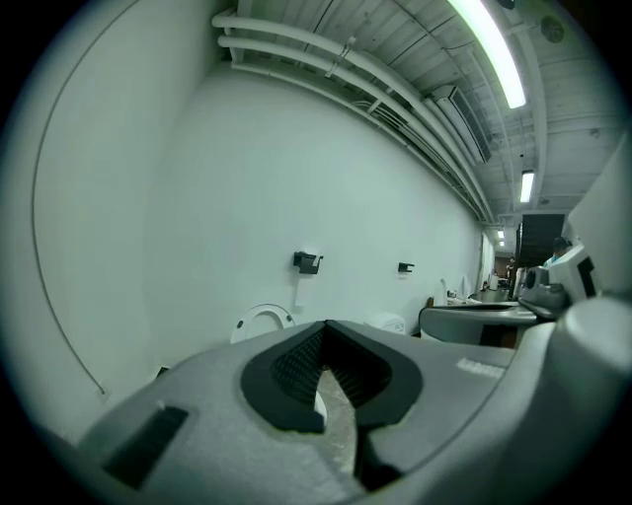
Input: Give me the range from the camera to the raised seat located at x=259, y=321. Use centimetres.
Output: I'd estimate 69.3 centimetres.
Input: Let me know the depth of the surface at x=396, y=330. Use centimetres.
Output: Somewhere near 108.6 centimetres.
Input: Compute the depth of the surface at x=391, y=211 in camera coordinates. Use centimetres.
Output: The depth is 138.2 centimetres.
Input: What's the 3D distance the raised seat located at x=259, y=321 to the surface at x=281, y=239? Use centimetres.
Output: Best guess: 53.2 centimetres.
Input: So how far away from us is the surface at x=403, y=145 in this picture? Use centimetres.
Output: About 139.8 centimetres from the camera.
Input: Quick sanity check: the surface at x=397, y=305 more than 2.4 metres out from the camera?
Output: No
